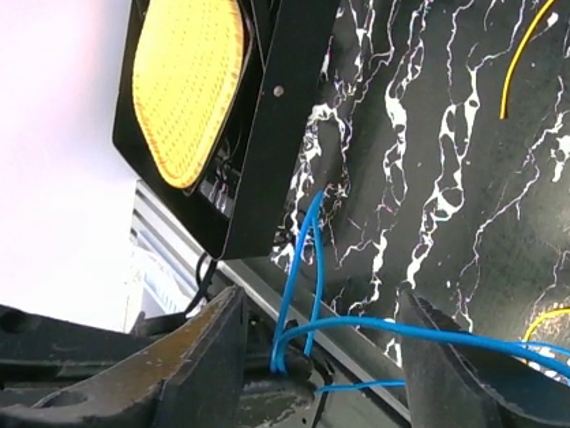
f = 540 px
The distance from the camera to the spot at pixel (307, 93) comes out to 0.417 m.
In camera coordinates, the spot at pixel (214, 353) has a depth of 0.108 m.
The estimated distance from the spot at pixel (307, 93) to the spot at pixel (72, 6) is 0.317 m.
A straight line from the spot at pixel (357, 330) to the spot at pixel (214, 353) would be 0.336 m long.
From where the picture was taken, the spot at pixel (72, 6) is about 0.583 m away.
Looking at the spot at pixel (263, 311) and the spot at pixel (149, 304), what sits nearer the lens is the spot at pixel (263, 311).
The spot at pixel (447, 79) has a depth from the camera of 0.350 m.
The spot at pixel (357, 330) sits 0.429 m from the camera.
